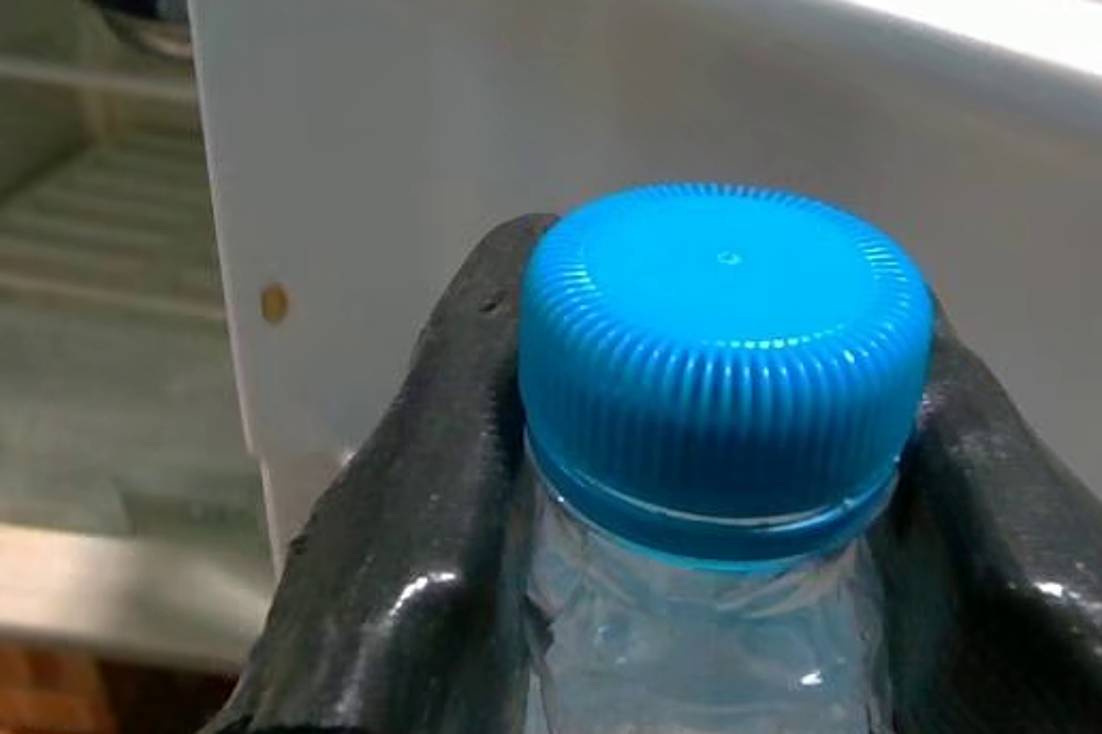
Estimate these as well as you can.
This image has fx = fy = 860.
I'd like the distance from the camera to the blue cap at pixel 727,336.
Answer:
Approximately 2.3 in.
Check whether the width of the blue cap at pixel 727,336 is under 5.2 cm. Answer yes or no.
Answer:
yes
